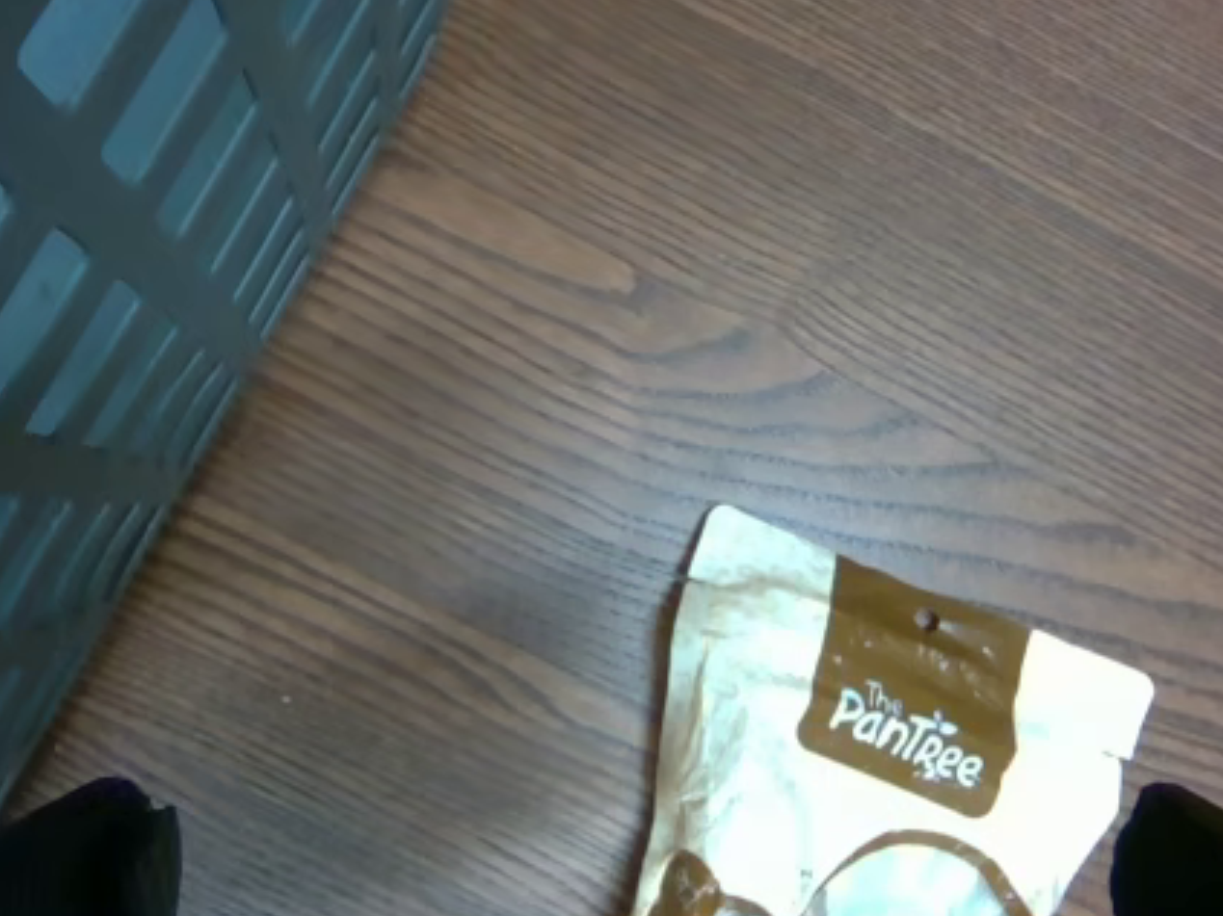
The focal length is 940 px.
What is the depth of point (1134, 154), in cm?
32.3
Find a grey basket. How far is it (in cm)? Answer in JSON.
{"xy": [21, 171], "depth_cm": 11.2}
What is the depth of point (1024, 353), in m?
0.313
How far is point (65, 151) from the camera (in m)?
0.119
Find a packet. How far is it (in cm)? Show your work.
Position in the image: (903, 735)
Edges: (661, 764), (1063, 890)
Span in pixels = sqrt((1063 - 661)^2 + (890 - 764)^2) = 421 px
True span: about 13.2 cm
Depth = focal length * true span / span in pixels = 940 * 13.2 / 421 = 29.5 cm
